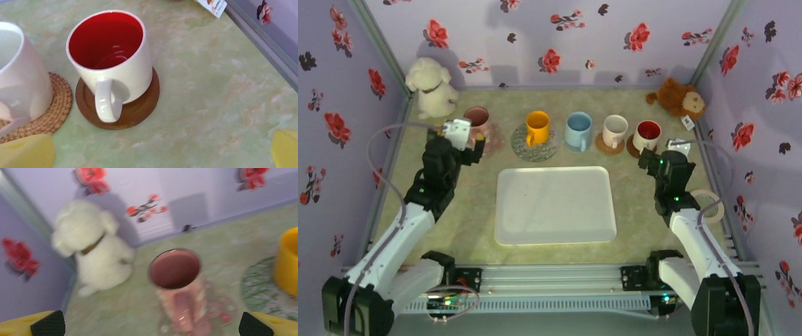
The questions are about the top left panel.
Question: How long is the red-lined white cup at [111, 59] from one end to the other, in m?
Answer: I'd put the red-lined white cup at [111, 59] at 0.11m.

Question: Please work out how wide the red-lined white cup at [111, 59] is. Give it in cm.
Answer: Somewhere near 8cm.

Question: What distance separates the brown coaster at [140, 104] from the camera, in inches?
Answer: It's about 11in away.

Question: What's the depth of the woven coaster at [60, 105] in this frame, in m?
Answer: Roughly 0.28m.

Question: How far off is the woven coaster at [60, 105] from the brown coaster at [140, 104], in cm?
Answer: Close to 10cm.

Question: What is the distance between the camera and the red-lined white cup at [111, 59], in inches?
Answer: 12in or so.

